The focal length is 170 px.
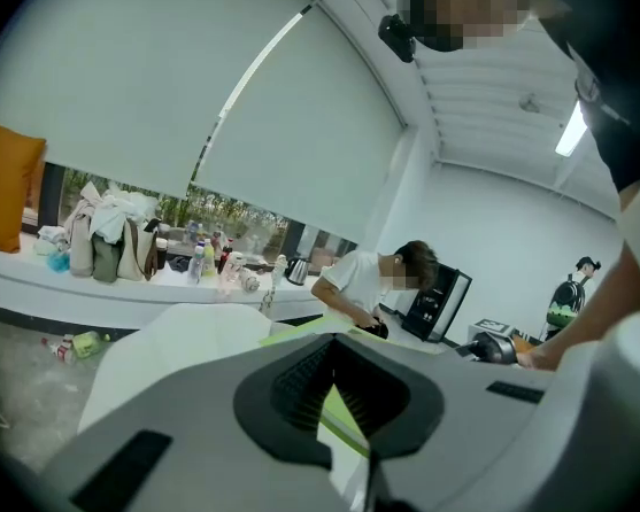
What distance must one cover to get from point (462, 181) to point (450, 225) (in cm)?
77.5

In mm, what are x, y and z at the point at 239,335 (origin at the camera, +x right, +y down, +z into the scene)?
(-321, 316, 630)

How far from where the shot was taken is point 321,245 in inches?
74.48

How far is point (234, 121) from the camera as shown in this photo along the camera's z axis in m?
0.784

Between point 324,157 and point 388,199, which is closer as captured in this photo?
point 324,157

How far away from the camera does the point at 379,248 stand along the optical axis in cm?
203.3

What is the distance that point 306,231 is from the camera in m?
1.648

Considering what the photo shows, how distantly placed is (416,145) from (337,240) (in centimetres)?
164.2

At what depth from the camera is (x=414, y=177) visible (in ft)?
6.686

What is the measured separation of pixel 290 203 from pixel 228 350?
1003mm

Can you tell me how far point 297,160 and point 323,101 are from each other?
0.527 metres

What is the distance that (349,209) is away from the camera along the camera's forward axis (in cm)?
170.1

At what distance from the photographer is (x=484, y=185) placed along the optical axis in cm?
190.4

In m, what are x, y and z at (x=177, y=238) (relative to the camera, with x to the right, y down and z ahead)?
(-1.056, -0.124, 1.097)

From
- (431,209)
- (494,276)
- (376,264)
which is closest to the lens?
(376,264)

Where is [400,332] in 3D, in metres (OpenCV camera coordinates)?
(1.116, 1.090, 2.183)

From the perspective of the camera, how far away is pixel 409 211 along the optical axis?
90.44 inches

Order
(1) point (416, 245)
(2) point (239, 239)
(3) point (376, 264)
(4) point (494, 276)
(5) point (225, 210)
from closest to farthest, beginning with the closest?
(1) point (416, 245) → (3) point (376, 264) → (5) point (225, 210) → (2) point (239, 239) → (4) point (494, 276)

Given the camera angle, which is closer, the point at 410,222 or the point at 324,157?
the point at 324,157

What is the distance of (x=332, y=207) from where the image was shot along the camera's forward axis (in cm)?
153.7

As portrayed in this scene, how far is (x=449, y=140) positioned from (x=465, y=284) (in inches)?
87.21

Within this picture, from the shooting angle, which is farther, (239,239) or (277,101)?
(239,239)

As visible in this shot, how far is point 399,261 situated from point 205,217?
1.367 metres
